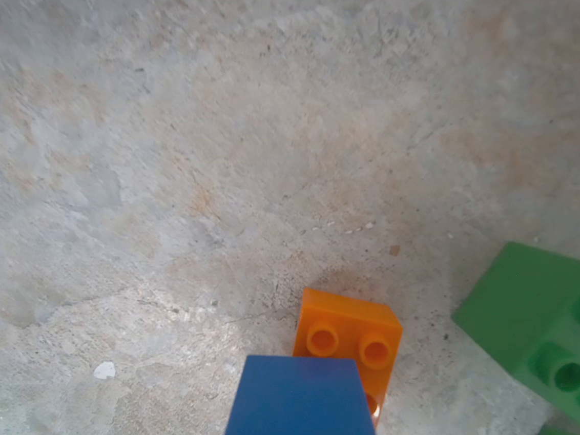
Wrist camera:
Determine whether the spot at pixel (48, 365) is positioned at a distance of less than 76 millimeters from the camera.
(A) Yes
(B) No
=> (B) No
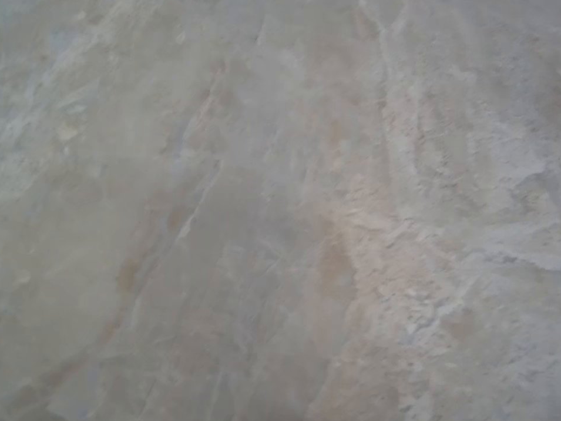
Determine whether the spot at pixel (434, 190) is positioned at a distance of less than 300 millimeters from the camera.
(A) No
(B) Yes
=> (B) Yes
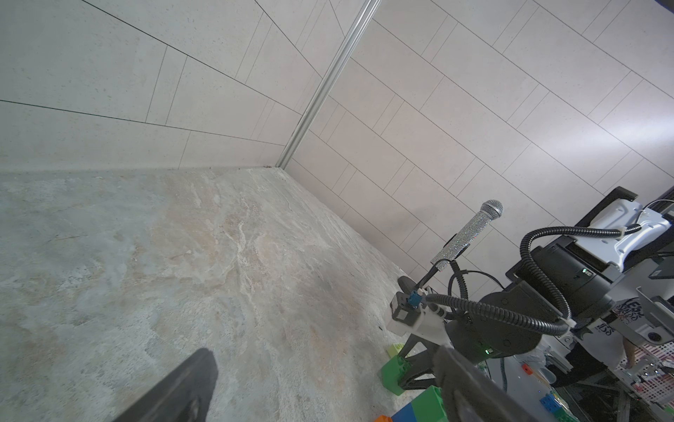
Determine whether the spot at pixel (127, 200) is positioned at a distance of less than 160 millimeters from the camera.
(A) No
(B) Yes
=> (A) No
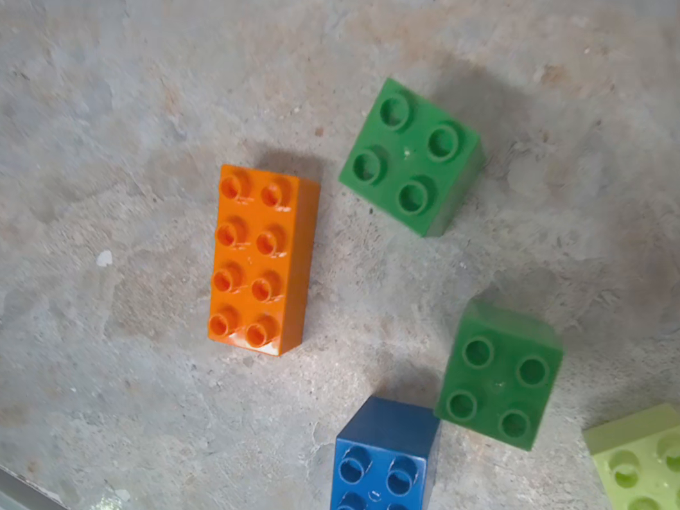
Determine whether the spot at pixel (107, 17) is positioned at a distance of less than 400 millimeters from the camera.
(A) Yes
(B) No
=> (A) Yes
